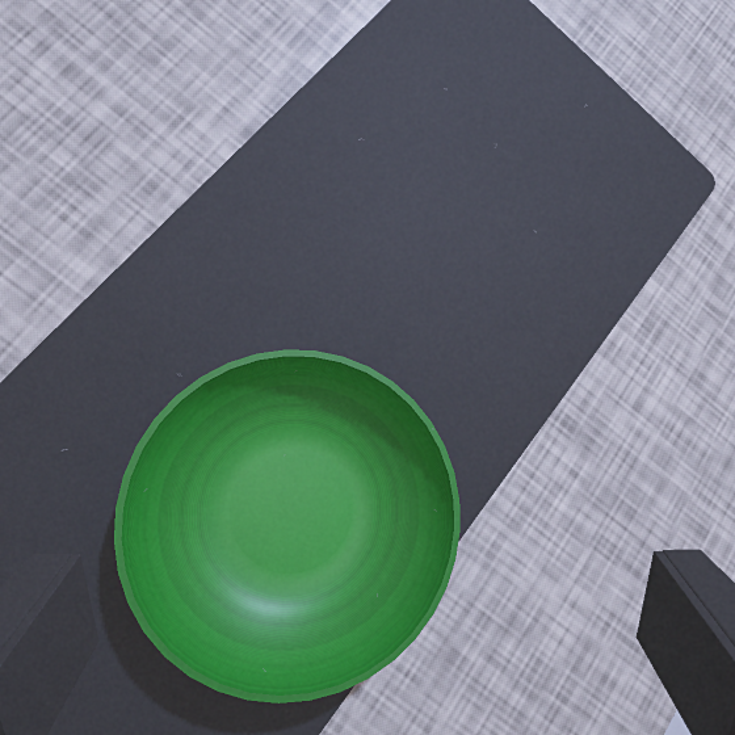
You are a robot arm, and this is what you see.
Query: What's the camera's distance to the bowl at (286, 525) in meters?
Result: ~0.285 metres
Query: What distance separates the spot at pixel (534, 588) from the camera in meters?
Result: ~0.312 metres
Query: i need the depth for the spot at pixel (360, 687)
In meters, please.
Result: ~0.288 metres
